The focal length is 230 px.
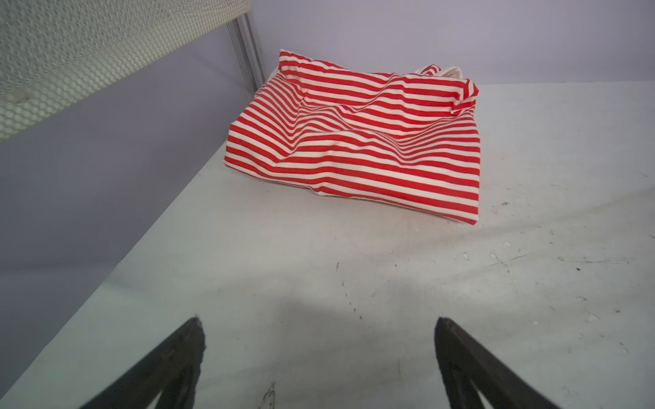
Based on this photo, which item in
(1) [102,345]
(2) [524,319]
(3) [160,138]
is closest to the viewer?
(2) [524,319]

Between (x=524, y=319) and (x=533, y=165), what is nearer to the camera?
(x=524, y=319)

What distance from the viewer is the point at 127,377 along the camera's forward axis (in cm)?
6.5

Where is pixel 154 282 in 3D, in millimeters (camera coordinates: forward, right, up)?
(194, -143, -64)

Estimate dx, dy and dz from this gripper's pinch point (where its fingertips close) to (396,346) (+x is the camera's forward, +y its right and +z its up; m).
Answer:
(0.045, 0.044, -0.032)

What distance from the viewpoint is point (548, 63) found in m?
0.316

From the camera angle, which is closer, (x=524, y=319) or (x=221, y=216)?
(x=524, y=319)

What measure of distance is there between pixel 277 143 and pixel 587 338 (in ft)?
0.771

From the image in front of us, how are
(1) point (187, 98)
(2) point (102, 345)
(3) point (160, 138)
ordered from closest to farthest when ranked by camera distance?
(2) point (102, 345), (3) point (160, 138), (1) point (187, 98)

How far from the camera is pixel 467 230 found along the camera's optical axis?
0.184m

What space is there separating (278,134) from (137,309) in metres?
0.174

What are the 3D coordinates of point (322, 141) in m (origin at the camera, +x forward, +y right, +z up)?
(0.191, -0.001, 0.047)

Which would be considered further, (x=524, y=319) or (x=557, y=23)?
(x=557, y=23)

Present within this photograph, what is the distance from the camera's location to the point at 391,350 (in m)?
0.139

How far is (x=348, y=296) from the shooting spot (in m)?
0.163

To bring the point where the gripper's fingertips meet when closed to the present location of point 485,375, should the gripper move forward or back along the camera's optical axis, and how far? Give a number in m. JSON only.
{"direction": "back", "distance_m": 0.028}

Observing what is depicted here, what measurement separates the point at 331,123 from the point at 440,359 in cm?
17.5

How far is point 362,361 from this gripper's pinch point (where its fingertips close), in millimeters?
62

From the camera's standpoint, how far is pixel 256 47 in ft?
1.317

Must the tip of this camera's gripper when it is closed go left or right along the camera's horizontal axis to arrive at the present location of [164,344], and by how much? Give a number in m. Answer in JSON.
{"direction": "left", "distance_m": 0.054}

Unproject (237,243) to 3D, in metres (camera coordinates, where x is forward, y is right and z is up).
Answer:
(0.207, -0.077, -0.035)

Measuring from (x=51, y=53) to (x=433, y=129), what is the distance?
245 mm

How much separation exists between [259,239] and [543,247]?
22.2 centimetres

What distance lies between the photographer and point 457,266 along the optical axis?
0.544 feet

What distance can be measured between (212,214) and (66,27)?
6.16 inches

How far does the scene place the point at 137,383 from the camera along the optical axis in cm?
6.4

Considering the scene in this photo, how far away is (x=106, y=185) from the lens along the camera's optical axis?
22.1cm
